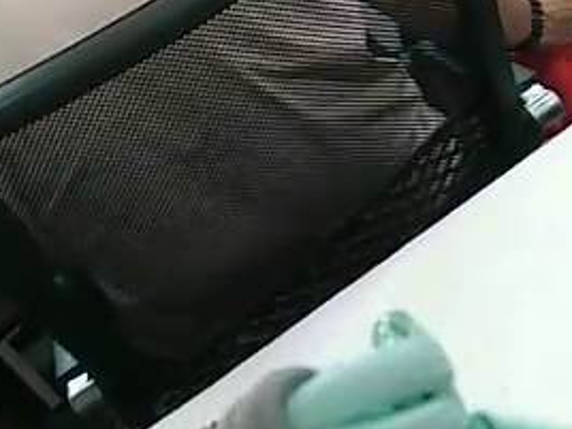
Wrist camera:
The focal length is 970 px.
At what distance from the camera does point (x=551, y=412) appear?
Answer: 0.403 meters
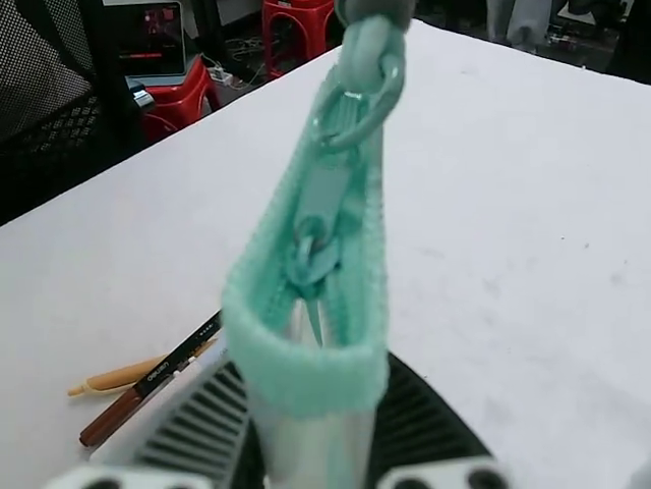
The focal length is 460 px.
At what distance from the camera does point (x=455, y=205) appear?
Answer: 0.374 meters
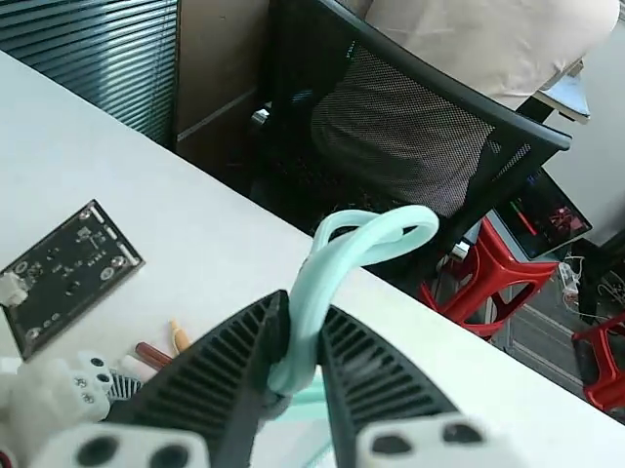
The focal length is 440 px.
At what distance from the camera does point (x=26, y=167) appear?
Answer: 0.497 meters
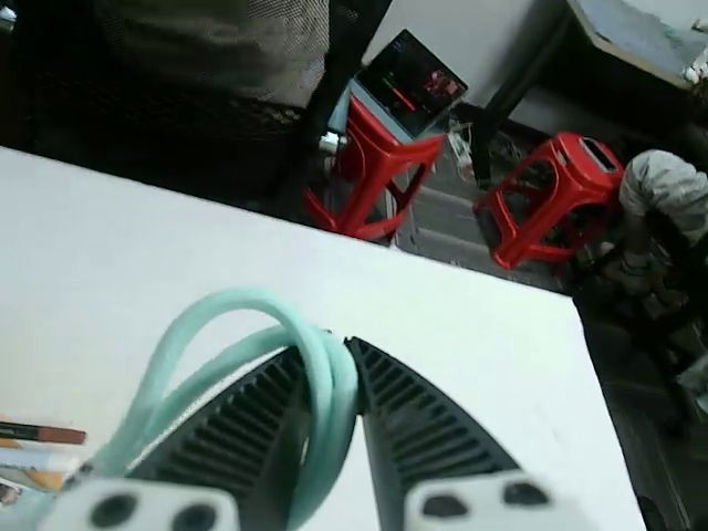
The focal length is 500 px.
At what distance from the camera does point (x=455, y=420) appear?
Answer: 0.101 meters
